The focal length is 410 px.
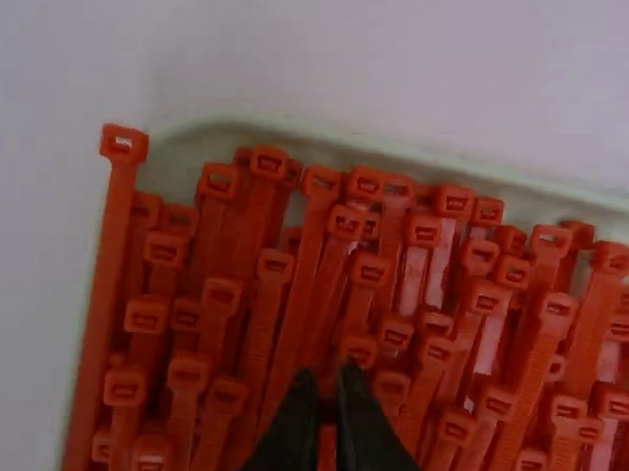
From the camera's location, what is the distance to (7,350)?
11.0 centimetres

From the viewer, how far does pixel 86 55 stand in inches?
4.31

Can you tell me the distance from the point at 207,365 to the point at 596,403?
0.113 metres

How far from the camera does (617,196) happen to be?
0.401 ft

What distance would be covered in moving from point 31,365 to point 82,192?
0.049 m

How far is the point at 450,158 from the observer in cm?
11.7

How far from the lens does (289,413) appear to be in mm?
68

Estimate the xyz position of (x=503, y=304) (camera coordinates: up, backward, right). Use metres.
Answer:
(-0.019, -0.110, 0.052)

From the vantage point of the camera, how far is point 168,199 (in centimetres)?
10.7

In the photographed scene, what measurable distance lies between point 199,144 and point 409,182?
57 mm

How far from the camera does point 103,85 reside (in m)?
0.110

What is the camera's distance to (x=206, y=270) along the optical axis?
4.17 inches

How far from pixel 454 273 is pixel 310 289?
0.136 feet

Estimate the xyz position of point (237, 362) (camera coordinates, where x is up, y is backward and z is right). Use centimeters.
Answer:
(-3.4, -10.7, -2.0)

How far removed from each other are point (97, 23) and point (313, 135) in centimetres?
6.5

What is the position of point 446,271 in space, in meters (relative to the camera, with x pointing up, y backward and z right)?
(-0.010, -0.113, 0.037)

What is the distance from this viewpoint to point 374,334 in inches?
4.23

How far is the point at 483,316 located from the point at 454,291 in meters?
0.011
